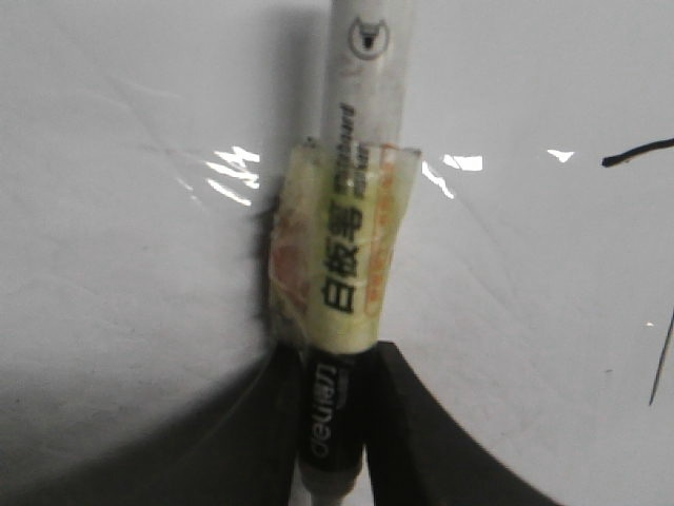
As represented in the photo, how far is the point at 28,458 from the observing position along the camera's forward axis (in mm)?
107

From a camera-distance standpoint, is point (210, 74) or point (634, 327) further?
point (634, 327)

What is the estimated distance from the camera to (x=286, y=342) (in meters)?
0.109

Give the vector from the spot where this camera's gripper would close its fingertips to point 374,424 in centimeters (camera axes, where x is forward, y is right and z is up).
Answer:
(-1.7, 0.7, -0.4)

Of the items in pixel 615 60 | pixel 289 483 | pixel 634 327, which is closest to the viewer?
pixel 289 483

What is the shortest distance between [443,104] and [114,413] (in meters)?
0.099

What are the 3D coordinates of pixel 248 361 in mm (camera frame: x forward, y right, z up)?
(118, -20, -29)

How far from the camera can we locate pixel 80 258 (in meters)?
0.102

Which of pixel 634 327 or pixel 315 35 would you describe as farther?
pixel 634 327

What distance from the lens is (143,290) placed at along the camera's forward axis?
0.107 meters

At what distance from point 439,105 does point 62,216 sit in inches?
3.25

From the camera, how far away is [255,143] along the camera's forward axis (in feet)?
0.357

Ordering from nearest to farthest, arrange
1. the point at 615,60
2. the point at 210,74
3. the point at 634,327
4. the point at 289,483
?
the point at 289,483 → the point at 210,74 → the point at 615,60 → the point at 634,327

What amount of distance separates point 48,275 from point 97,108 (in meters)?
0.033

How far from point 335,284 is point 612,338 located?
0.331 ft

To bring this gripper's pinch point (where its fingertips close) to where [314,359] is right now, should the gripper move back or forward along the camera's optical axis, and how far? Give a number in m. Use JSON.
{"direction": "back", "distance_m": 0.017}

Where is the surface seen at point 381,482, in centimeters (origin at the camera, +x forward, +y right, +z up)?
(9.3, 0.8, -4.4)

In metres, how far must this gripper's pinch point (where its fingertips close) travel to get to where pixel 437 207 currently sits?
0.047

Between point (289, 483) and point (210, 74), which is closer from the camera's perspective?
point (289, 483)

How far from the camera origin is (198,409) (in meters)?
0.115

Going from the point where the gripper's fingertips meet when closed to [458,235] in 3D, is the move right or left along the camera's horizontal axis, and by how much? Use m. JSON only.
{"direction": "right", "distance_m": 0.030}

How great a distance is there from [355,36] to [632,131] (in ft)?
0.302

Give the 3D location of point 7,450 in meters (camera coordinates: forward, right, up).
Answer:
(0.105, -0.067, -0.044)

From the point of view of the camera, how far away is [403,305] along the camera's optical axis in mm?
127

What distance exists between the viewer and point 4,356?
0.332 ft

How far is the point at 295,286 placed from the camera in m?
0.102

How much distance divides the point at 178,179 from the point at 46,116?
2.5 centimetres
